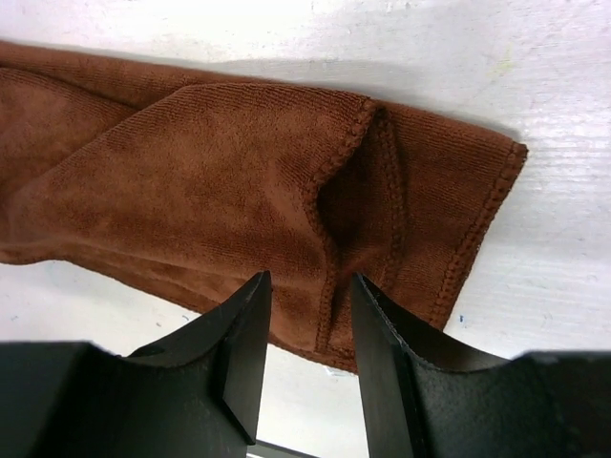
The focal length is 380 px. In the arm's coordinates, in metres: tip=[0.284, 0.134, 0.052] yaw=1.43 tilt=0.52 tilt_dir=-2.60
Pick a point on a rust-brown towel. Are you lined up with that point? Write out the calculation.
Rust-brown towel: at (177, 181)
Where the gripper would land: (324, 257)
Offset right in the image: about -0.073 m
Offset up in the image: about 0.026 m
Image right, in the arm's axes = (cos(yaw), sin(yaw)) = (cos(1.43), sin(1.43)) = (0.140, 0.990)
Image up, in the arm's axes = (-sin(yaw), cos(yaw)) = (-0.990, 0.140)
Move = offset right * image right + offset up * image up = -0.073 * (0.140, 0.990) + 0.026 * (-0.990, 0.140) = (-0.036, -0.069) m
Goal = tip + move = (0.284, 0.134) + (-0.036, -0.069) = (0.248, 0.065) m
Length of the move = sqrt((-0.036)^2 + (-0.069)^2) = 0.078 m
Lined up (within 0.02 m)? 0.078 >= 0.02, so no
